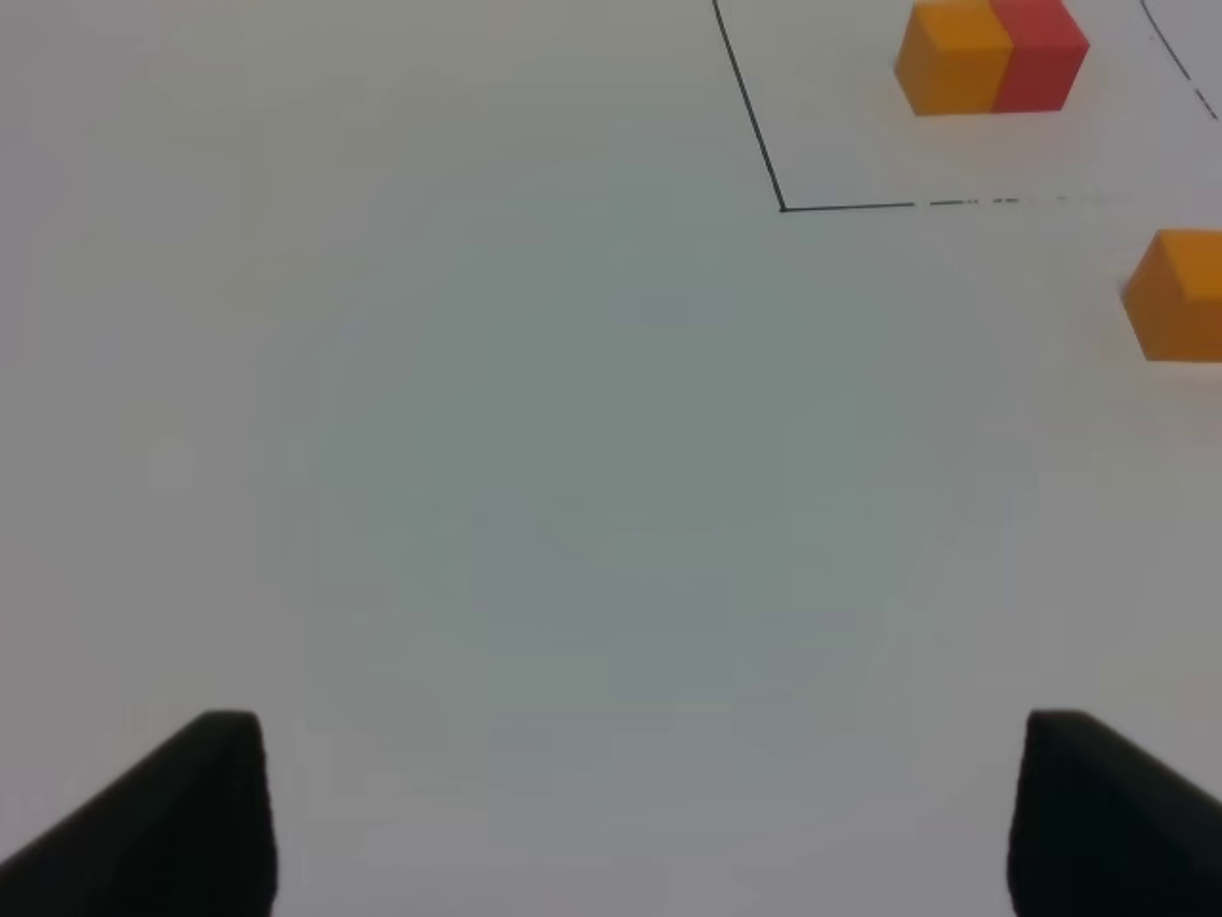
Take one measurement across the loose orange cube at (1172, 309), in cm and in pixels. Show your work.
True span: about 5.2 cm
Edge pixels: (1172, 230), (1172, 360)
Span in pixels = 360 - 230 = 130 px
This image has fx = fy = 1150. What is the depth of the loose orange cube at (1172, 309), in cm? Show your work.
Distance = focal length * true span / span in pixels = 1150 * 5.2 / 130 = 46.0 cm
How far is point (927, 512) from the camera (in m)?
0.41
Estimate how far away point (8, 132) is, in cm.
50.9
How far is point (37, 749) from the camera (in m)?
0.33
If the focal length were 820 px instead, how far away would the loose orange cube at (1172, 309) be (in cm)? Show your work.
Distance = focal length * true span / span in pixels = 820 * 5.2 / 130 = 32.8 cm
